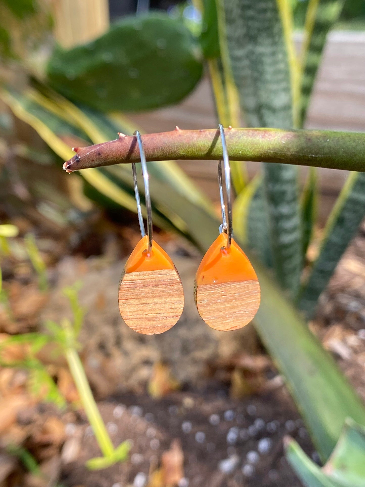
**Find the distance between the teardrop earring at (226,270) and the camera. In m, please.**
0.11 m

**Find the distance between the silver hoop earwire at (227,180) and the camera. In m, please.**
0.10 m

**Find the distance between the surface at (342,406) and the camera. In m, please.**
0.14 m

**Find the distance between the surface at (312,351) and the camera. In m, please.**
0.16 m

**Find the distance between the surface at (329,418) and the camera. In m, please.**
0.14 m

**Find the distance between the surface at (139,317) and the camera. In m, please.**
0.11 m

